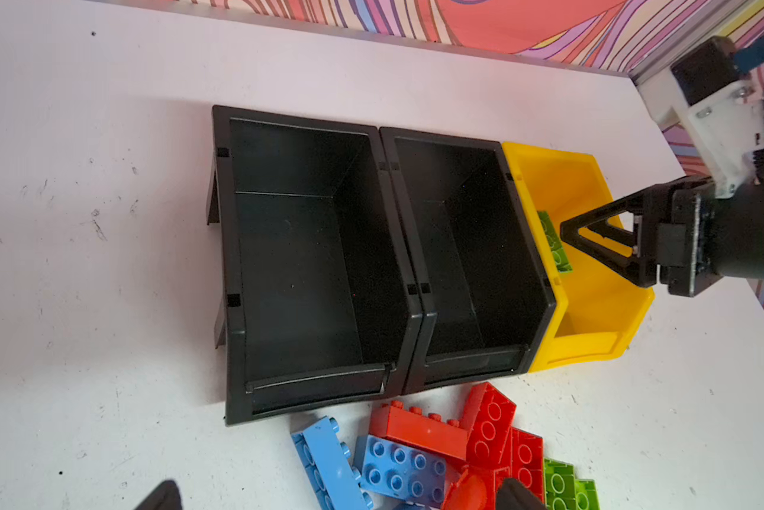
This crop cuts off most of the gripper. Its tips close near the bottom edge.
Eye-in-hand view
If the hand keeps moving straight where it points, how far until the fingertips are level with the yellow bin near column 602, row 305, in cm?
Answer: Roughly 27.4 centimeters.
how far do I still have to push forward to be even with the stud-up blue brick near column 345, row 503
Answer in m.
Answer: Close to 0.101 meters.
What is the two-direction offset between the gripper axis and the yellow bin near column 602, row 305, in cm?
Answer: You'd move 26.0 centimeters to the right and 11.0 centimeters down.
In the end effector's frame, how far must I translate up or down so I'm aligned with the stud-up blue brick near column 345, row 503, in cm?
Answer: Move 14.2 centimeters down.
